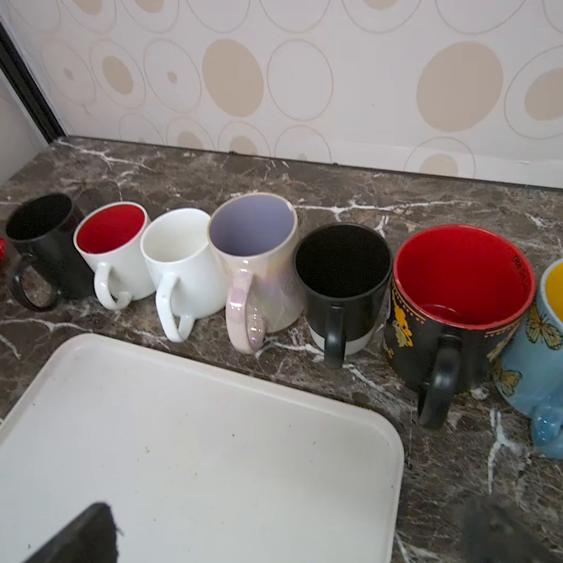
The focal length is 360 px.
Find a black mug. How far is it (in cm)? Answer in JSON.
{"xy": [342, 256], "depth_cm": 36.0}
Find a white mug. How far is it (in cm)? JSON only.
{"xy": [188, 278], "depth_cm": 37.1}
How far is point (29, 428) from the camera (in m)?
0.365
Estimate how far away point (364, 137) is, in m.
0.569
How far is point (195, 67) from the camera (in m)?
0.578
